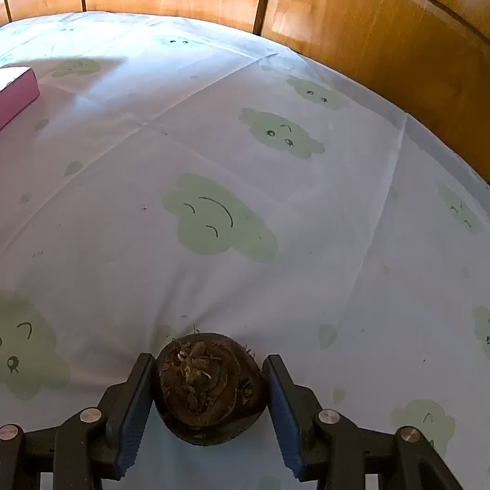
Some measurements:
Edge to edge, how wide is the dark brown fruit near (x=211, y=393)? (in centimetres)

About 4.1 cm

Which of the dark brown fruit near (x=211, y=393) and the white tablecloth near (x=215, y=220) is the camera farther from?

The white tablecloth

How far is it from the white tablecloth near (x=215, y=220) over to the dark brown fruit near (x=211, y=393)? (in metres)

About 0.090 m

